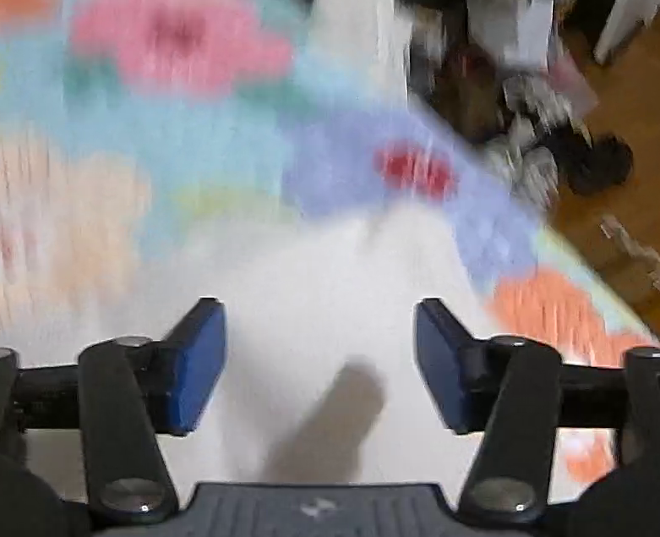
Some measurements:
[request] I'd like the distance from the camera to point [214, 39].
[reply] That's 34.2 centimetres.
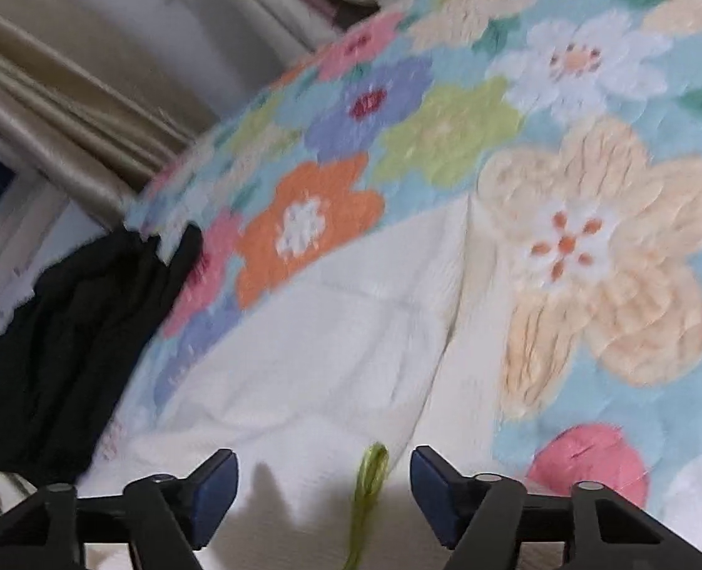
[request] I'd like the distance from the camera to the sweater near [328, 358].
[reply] That's 24.9 centimetres.
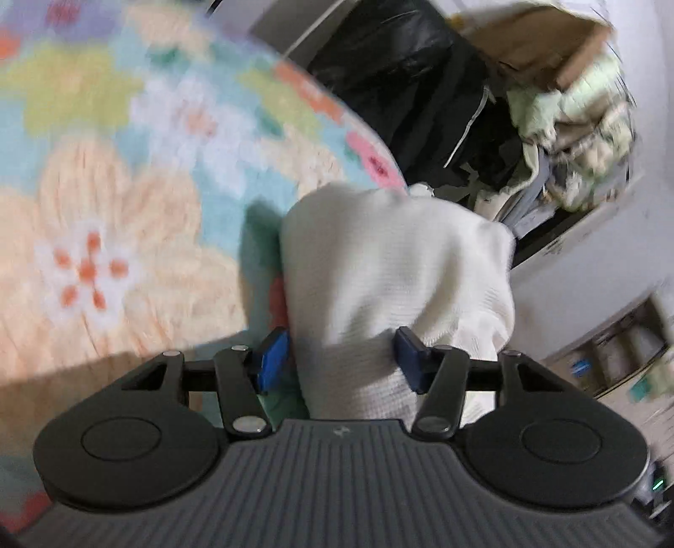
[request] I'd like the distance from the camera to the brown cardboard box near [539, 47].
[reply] That's 66.3 centimetres.
